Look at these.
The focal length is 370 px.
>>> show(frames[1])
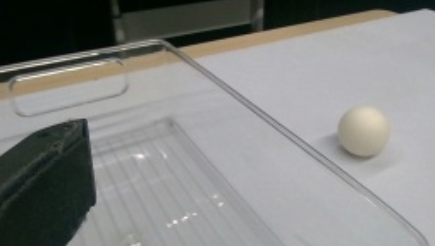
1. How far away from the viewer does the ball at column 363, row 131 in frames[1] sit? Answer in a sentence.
It's 27.6 cm away.
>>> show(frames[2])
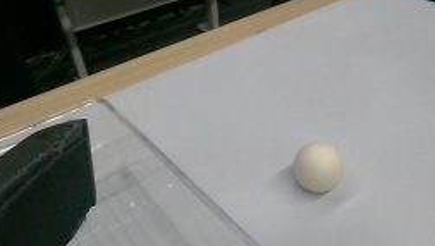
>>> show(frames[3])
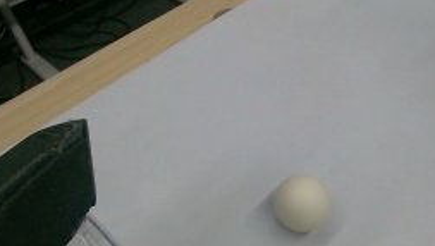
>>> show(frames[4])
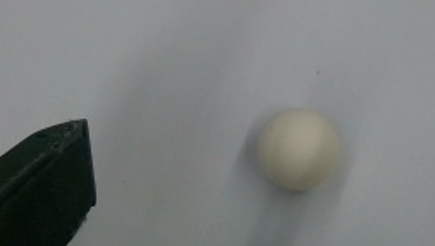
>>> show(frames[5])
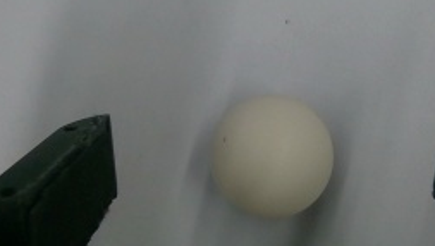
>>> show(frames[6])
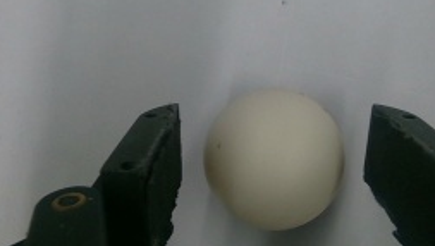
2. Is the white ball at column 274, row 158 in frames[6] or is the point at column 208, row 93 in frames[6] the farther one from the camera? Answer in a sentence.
The point at column 208, row 93 in frames[6] is farther.
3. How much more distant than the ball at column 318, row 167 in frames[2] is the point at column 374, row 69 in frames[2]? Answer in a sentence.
It's 15.8 cm farther away.
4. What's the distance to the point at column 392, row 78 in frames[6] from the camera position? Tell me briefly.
Roughly 11.8 cm from the viewpoint.
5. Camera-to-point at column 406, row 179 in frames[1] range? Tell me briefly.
Approximately 27.2 cm.
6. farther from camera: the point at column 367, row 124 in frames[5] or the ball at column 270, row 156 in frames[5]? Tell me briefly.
The point at column 367, row 124 in frames[5], I'd say.
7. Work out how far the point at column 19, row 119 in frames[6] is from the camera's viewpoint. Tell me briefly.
14.3 cm from the camera.
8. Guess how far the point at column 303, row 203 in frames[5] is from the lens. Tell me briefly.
Close to 11.1 cm.
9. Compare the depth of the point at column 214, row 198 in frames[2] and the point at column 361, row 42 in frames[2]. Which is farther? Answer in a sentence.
That would be the point at column 361, row 42 in frames[2].
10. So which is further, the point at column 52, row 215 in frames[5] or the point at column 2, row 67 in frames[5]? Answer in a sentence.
The point at column 2, row 67 in frames[5] is more distant.
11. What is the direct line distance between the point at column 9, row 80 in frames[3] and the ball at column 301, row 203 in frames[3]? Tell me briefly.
About 161.6 cm, straight-line.
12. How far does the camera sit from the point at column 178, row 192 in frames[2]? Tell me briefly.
31.5 cm, roughly.
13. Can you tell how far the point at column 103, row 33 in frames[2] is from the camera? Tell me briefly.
Estimated at 209.8 cm.
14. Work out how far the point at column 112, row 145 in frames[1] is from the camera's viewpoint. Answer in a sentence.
The depth is 31.6 cm.
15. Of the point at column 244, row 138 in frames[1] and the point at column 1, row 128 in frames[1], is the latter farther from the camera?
yes
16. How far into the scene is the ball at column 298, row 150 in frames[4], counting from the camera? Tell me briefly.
16.4 cm or so.
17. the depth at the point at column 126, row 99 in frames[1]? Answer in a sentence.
It's roughly 36.6 cm from the lens.
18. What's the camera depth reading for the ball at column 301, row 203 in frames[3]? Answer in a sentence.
I'd estimate 24.9 cm.
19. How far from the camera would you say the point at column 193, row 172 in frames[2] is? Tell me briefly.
Roughly 33.2 cm.
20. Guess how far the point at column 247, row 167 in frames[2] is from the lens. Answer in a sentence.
It's about 33.1 cm away.
